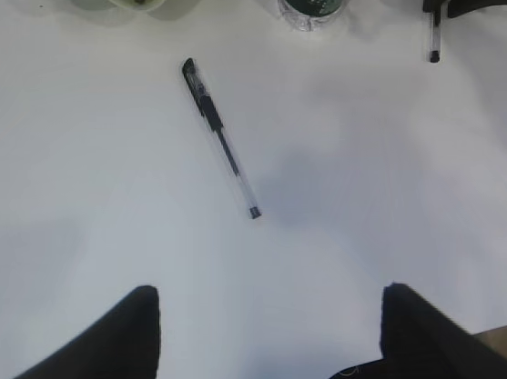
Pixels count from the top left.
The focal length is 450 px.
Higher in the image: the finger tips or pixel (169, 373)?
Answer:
the finger tips
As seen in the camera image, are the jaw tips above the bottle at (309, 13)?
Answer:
no
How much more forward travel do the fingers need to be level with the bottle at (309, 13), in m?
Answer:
0.323 meters
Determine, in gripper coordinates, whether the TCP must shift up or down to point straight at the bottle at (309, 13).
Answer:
up
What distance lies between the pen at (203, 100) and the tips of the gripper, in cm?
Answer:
29.2 centimeters
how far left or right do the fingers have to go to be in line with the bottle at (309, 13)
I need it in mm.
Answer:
35 millimeters to the right
